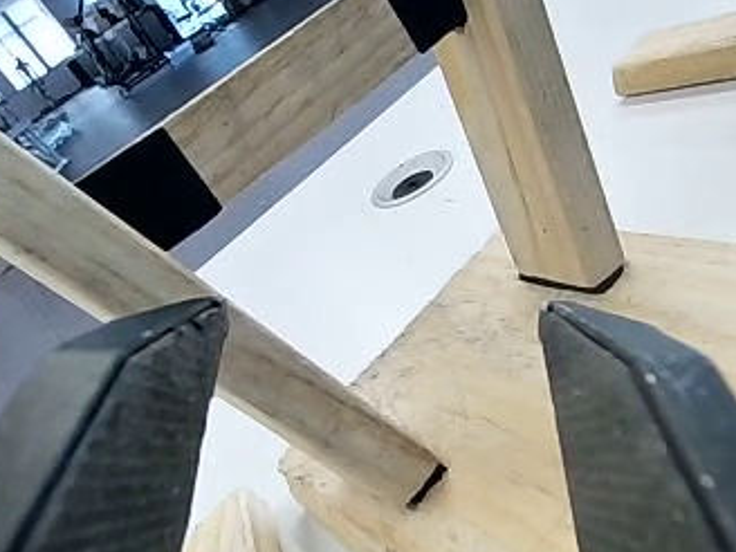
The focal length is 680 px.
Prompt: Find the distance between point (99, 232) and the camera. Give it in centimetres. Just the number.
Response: 14.0

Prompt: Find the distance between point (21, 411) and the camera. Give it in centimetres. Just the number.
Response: 6.8

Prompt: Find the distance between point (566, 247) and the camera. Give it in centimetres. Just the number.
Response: 21.4

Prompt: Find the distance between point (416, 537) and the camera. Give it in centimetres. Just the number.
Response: 17.8

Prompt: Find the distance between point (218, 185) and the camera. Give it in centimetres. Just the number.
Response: 16.7

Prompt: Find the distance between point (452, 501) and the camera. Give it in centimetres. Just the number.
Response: 18.0

